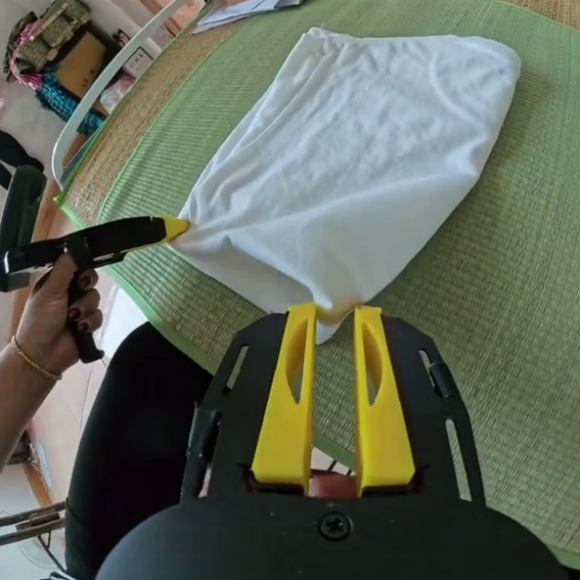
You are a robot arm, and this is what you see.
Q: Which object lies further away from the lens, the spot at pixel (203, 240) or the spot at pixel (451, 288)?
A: The spot at pixel (203, 240)
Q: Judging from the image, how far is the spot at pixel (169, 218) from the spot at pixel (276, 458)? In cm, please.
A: 29.5 cm
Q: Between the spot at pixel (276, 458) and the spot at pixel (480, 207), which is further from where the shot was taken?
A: The spot at pixel (480, 207)
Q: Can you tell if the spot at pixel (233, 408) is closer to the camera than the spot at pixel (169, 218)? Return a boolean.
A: True
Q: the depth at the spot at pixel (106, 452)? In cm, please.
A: 21.8 cm
